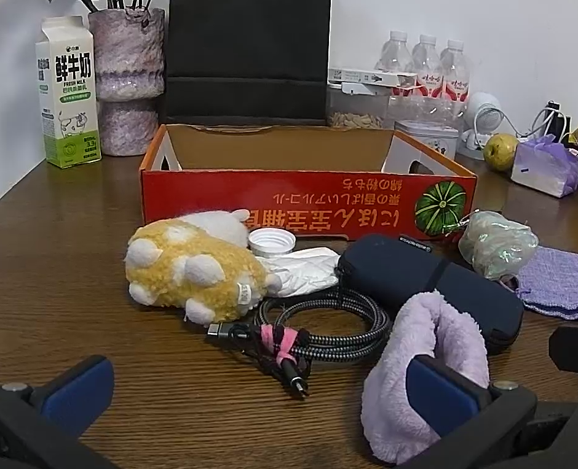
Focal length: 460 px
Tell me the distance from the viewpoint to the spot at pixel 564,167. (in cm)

Approximately 63.8 centimetres.

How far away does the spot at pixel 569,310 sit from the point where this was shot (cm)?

That's 33.0 centimetres.

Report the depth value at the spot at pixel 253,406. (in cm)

Estimated at 23.7 centimetres.

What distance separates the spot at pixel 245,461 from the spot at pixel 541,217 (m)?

0.533 metres

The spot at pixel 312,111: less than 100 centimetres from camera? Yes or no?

yes

